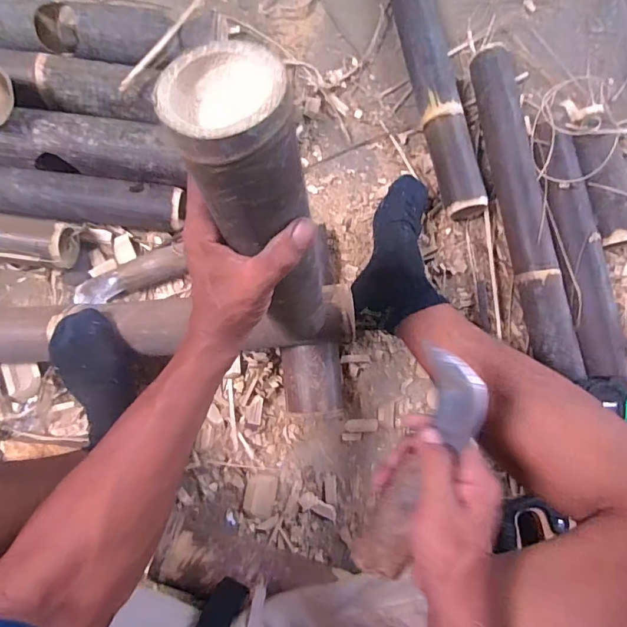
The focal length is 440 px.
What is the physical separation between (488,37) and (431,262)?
0.415 meters

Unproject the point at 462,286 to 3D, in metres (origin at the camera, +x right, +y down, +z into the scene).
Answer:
(0.230, -0.041, 0.681)

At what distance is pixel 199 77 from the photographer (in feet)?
0.761

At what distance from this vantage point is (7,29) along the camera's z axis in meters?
0.632

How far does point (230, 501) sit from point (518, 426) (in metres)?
0.398

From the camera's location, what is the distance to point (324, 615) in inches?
16.48

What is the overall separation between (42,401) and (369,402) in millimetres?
461

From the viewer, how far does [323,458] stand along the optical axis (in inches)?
24.99

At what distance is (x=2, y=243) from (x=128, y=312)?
0.688ft

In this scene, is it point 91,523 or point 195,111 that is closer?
point 195,111

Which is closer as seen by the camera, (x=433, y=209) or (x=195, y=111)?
(x=195, y=111)

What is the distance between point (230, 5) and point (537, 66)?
525mm

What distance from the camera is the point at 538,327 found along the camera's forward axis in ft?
2.092

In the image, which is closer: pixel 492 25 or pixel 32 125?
pixel 32 125

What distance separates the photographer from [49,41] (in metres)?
0.689

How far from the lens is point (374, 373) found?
65.8cm

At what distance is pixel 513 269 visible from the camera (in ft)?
2.224

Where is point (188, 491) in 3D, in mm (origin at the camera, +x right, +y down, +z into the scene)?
(-174, 249, 614)

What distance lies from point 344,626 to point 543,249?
21.40 inches

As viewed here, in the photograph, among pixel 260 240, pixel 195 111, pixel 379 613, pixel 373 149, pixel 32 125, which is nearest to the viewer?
pixel 195 111

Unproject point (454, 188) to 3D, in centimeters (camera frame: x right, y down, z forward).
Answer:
(21.0, -18.6, 65.5)

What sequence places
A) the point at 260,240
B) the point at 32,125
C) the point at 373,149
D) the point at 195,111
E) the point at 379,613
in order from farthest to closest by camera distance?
the point at 373,149 → the point at 32,125 → the point at 379,613 → the point at 260,240 → the point at 195,111

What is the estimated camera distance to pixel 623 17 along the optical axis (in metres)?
0.773
